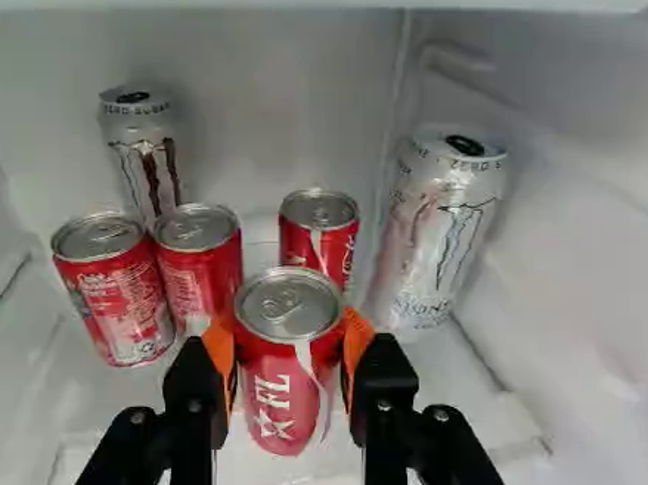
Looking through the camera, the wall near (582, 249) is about 19.9 cm away.
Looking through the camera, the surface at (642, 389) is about 17.5 cm away.
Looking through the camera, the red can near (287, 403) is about 16.5 cm away.
